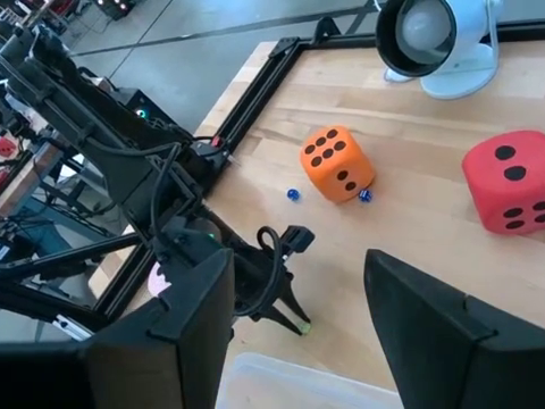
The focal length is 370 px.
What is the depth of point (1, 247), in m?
1.80
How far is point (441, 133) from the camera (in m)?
0.52
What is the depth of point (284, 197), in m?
0.64
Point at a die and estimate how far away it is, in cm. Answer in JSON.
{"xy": [517, 174], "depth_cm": 35.1}
